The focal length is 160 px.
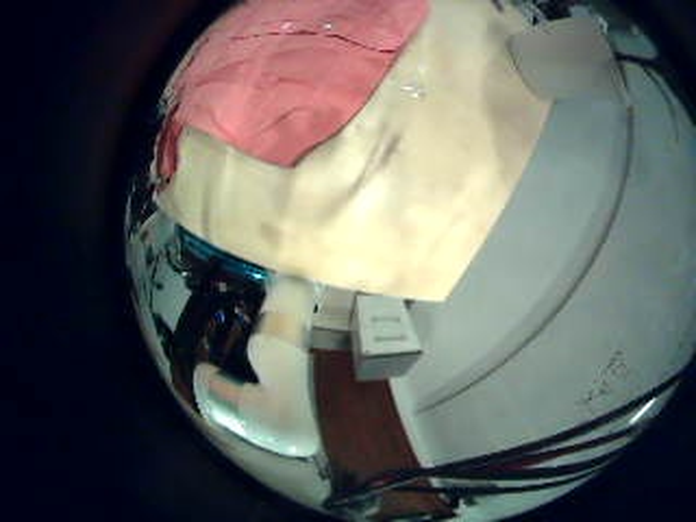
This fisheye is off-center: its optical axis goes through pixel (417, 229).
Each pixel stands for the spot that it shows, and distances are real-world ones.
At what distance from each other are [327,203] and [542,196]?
2.637 feet

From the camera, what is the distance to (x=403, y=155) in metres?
0.224

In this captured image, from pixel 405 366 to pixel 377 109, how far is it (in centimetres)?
134.3

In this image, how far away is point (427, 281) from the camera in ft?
1.145

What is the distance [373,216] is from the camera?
0.249 metres

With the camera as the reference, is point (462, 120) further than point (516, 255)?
No

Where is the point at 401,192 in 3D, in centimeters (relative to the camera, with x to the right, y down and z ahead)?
(-2.4, -5.8, 24.7)

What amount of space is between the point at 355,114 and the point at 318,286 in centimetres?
31.5

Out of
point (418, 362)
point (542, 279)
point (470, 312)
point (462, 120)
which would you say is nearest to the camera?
point (462, 120)

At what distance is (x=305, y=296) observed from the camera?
0.240 meters

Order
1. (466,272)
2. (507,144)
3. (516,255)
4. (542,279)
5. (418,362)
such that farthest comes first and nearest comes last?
(418,362) → (466,272) → (516,255) → (542,279) → (507,144)

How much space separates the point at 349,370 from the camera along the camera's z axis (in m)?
1.058

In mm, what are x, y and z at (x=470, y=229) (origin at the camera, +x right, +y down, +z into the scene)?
(110, -1, 325)

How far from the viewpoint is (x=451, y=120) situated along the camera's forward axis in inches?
8.68

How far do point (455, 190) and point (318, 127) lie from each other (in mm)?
231

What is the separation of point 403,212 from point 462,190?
11.2 cm

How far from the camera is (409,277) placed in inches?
12.90

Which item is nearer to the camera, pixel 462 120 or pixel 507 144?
pixel 462 120

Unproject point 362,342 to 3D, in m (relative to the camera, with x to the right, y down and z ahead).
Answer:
(-0.323, 0.662, 0.810)

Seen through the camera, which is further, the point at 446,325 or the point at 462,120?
the point at 446,325

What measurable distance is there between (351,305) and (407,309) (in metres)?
0.475

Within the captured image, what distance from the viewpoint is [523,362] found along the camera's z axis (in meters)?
0.482

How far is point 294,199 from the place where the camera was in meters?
0.198
